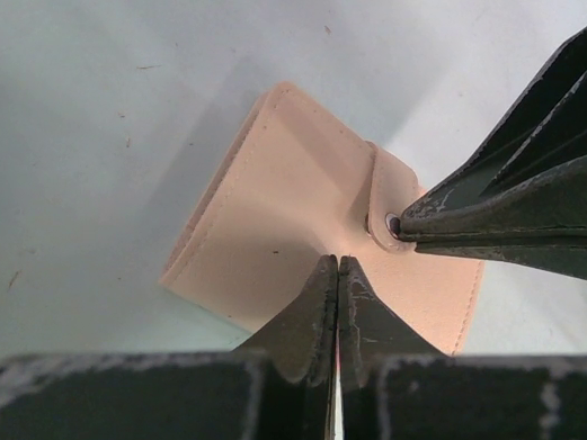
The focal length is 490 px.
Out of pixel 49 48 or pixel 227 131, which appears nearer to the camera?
pixel 49 48

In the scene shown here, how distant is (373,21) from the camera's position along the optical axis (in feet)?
0.692

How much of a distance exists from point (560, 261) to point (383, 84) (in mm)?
124

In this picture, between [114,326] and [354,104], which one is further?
[354,104]

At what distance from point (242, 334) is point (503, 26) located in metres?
0.222

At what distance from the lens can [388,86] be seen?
0.684 ft

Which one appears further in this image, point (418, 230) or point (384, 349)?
point (418, 230)

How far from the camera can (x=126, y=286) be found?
14.6cm

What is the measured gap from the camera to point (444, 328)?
0.552 ft

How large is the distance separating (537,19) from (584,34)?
7.49 inches

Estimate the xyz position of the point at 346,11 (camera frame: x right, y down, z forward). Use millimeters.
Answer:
(23, -89, 204)

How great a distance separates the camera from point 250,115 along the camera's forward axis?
157mm

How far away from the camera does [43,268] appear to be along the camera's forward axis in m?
0.137

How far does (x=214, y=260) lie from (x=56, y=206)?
4.6 centimetres

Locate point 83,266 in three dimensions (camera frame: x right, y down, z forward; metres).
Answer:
(-0.058, 0.013, 0.142)

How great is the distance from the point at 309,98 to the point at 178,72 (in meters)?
0.045

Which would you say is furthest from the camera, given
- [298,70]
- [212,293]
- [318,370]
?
[298,70]

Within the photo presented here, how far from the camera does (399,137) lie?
20.7 centimetres

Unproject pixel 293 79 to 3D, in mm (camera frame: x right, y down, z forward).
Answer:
(0, -54, 185)

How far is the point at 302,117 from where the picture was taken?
0.153 metres

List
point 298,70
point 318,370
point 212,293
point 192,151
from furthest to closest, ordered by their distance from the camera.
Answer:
point 298,70 > point 192,151 > point 212,293 > point 318,370

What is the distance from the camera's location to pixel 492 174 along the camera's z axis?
0.432 feet

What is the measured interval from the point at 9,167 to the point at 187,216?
0.049 metres
